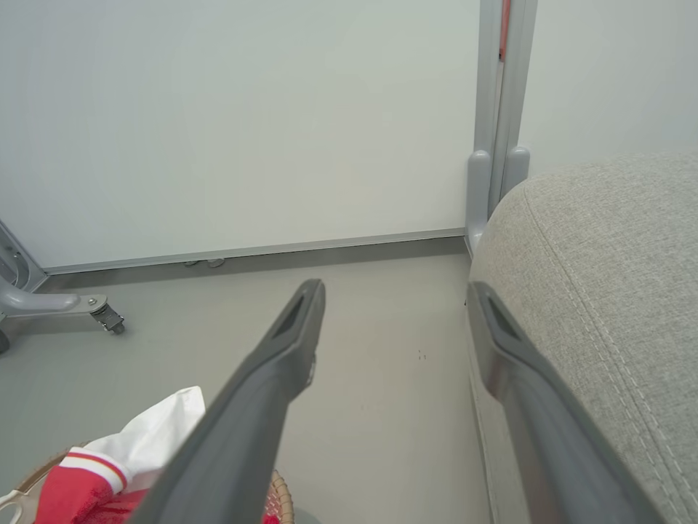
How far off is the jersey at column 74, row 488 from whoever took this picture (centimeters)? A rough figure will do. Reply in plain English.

Maybe 25cm.

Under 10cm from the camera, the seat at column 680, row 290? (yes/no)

No.

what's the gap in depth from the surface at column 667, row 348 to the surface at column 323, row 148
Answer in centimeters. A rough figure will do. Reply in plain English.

Looks like 46cm.

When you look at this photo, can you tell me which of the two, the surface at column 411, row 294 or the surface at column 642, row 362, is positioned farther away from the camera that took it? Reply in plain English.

That would be the surface at column 411, row 294.

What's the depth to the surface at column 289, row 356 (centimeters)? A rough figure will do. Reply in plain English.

Its depth is about 8cm.

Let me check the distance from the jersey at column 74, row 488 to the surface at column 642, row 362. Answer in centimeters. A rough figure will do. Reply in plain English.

I'd say 37cm.

